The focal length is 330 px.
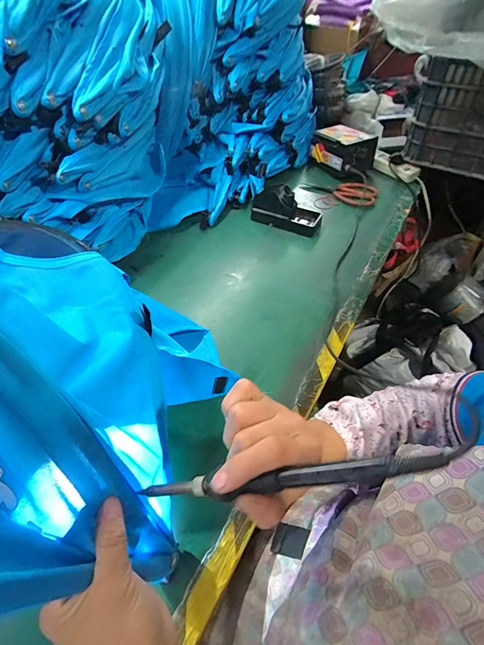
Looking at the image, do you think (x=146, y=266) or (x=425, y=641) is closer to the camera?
(x=425, y=641)

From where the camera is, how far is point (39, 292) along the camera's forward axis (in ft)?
1.070

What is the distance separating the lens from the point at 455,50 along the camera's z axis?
0.453m

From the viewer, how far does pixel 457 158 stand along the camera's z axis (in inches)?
26.82

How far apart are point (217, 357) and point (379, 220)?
0.500m

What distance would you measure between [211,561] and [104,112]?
0.623 metres

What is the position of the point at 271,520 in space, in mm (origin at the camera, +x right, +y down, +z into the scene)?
(19, 127, 212)

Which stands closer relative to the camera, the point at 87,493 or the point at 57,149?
the point at 87,493

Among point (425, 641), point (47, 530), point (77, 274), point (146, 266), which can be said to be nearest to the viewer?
point (425, 641)

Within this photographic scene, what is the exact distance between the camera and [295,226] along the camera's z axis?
72.1 cm

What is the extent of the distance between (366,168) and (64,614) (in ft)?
3.015

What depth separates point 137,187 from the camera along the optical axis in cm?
63.0

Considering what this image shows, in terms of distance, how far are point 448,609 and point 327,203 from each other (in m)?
0.754

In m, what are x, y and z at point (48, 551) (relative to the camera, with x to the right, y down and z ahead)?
(-0.129, 0.152, 0.219)

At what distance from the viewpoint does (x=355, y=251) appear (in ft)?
2.224

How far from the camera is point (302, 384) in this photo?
48.9 cm

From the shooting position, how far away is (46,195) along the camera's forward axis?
503 mm

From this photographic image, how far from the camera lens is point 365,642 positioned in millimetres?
178

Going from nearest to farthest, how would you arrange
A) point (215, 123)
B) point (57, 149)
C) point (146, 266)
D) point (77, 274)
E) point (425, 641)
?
point (425, 641) < point (77, 274) < point (57, 149) < point (146, 266) < point (215, 123)

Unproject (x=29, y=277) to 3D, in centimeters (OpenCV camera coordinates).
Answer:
(-21.0, -4.5, 32.7)

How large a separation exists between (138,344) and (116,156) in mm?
394

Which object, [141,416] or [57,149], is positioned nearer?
[141,416]

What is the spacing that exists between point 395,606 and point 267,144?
32.36 inches
